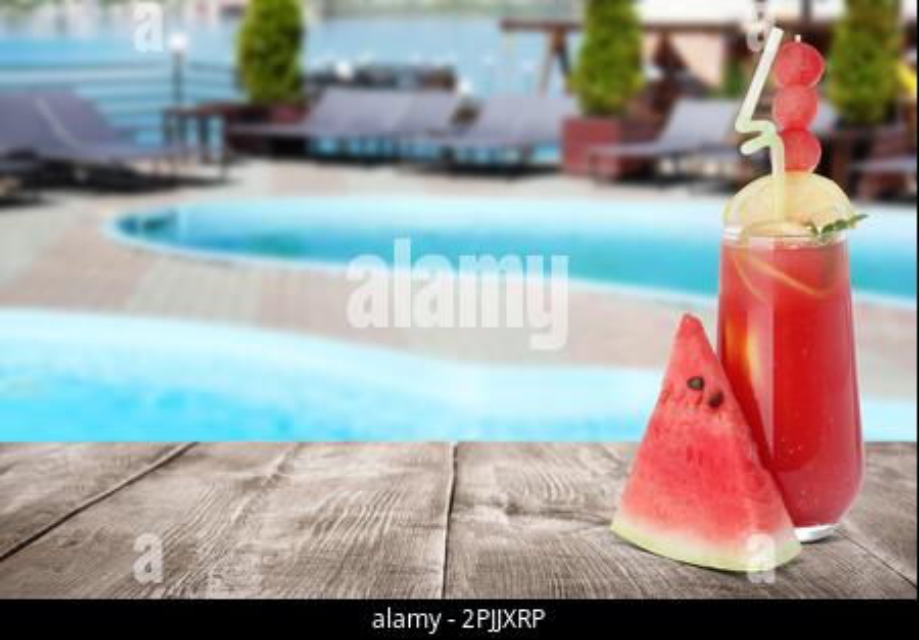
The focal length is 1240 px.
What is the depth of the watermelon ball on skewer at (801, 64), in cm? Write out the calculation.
Edge pixels: (773, 67), (824, 67)
Real span: about 4.4 cm
Span in the image = 824 - 773 = 51 px
Distance from the camera = focal length * real span / span in the image = 1240 * 4.4 / 51 = 107.0 cm
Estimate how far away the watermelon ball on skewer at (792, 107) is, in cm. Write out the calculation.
Edge pixels: (772, 107), (817, 107)
Real span: about 4.0 cm
Span in the image = 817 - 772 = 45 px
Distance from the camera = focal length * real span / span in the image = 1240 * 4.0 / 45 = 110.2 cm
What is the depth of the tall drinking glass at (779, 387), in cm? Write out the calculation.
Edge pixels: (777, 238), (801, 541)
Real span: about 26.6 cm
Span in the image = sqrt((801 - 777)^2 + (541 - 238)^2) = 304 px
Distance from the camera = focal length * real span / span in the image = 1240 * 26.6 / 304 = 108.5 cm
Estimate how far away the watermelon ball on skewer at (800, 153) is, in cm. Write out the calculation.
Edge pixels: (800, 129), (800, 171)
Real span: about 3.7 cm
Span in the image = 171 - 129 = 42 px
Distance from the camera = focal length * real span / span in the image = 1240 * 3.7 / 42 = 109.2 cm
